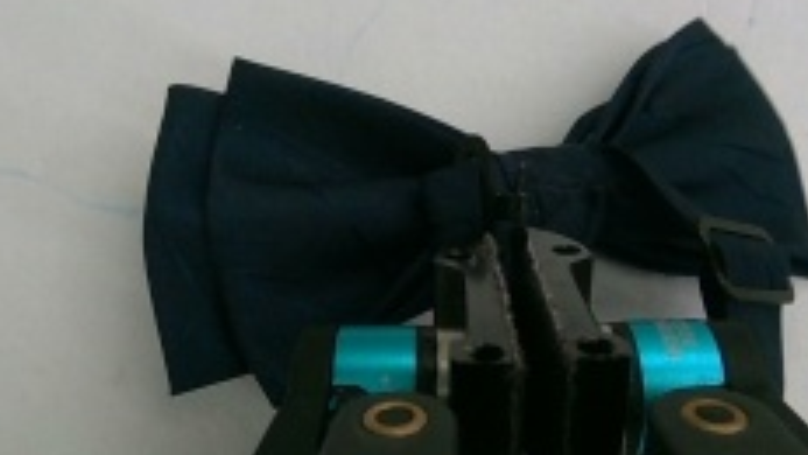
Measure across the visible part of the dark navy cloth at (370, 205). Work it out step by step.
Real size ~ 10.6 cm
Endpoints: (149, 256), (776, 112)
Size in the image = sqrt((776 - 149)**2 + (256 - 112)**2) = 643 px
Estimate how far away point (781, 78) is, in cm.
15.8
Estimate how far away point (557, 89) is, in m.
0.150
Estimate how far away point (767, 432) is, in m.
0.067
